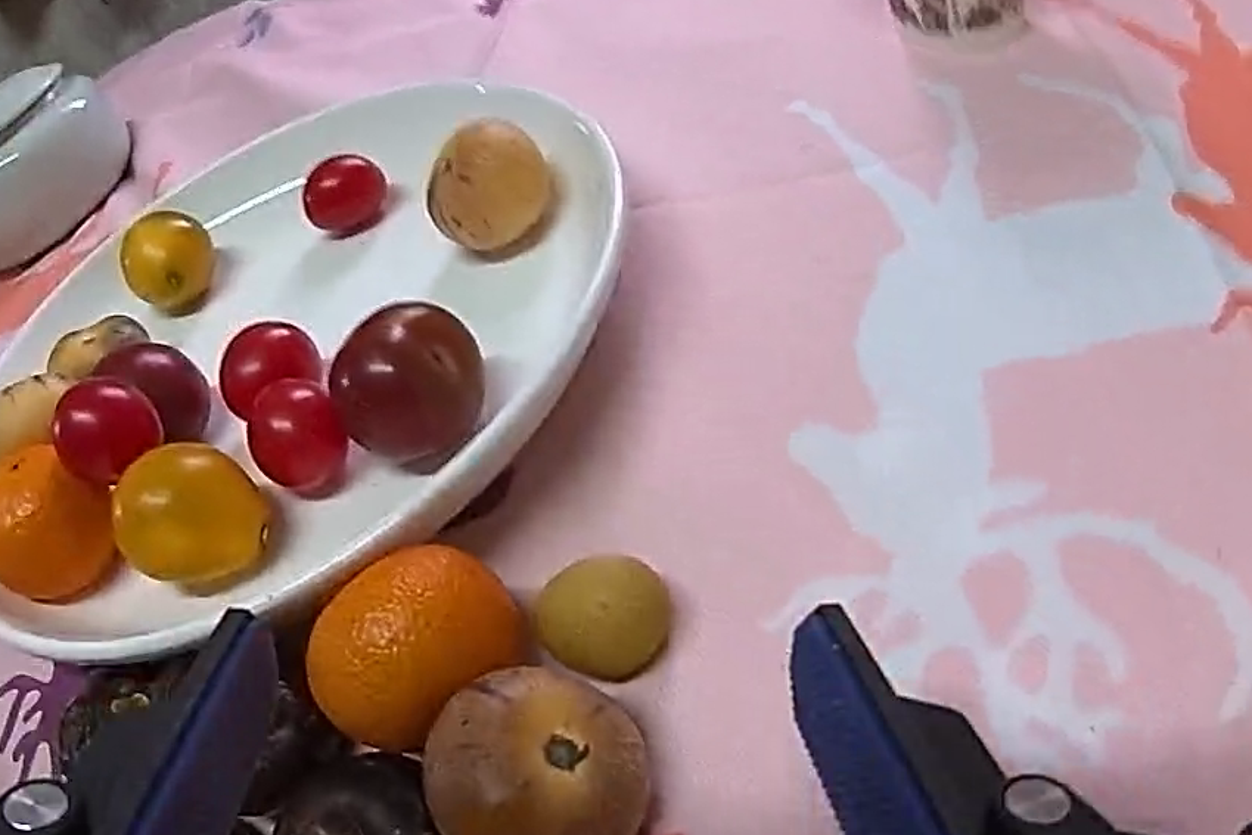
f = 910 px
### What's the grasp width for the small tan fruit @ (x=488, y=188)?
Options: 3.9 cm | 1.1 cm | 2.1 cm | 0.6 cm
3.9 cm

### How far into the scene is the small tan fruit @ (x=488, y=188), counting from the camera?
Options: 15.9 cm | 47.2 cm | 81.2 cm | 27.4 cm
27.4 cm

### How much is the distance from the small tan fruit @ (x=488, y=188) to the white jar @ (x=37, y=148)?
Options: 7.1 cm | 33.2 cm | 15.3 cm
33.2 cm

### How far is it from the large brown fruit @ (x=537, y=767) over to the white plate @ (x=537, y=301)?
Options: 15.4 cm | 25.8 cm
15.4 cm

